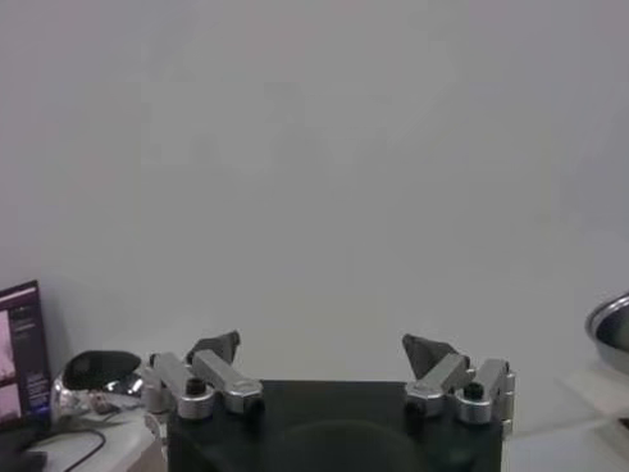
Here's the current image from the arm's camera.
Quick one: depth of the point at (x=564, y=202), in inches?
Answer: 25.4
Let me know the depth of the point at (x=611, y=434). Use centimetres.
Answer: 38.5
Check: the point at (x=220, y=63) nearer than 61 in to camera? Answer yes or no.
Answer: yes
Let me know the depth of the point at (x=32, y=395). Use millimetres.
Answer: 718
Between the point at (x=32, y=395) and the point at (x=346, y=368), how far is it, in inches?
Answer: 21.6
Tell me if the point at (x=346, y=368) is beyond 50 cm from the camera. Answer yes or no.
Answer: yes
